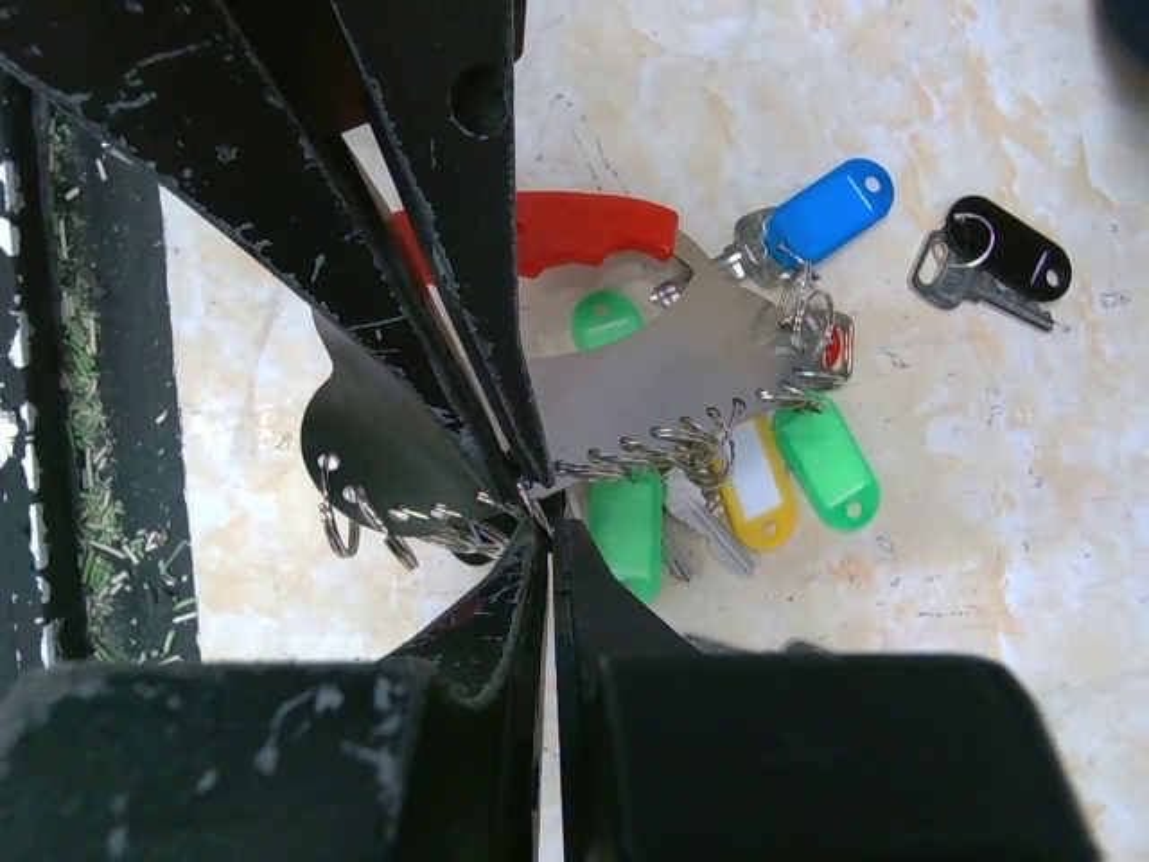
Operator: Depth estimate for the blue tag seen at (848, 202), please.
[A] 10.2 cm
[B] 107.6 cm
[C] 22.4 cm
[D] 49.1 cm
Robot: [C] 22.4 cm
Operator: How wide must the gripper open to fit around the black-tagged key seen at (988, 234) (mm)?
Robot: 21 mm.
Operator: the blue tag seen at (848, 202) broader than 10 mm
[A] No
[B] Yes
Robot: [B] Yes
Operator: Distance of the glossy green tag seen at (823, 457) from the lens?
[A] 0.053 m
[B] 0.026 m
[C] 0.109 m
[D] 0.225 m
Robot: [D] 0.225 m
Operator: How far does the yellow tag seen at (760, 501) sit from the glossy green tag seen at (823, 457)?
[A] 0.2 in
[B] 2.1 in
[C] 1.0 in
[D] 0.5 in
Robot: [C] 1.0 in
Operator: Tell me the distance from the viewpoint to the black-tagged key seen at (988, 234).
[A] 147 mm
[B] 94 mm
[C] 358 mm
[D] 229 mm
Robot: [D] 229 mm
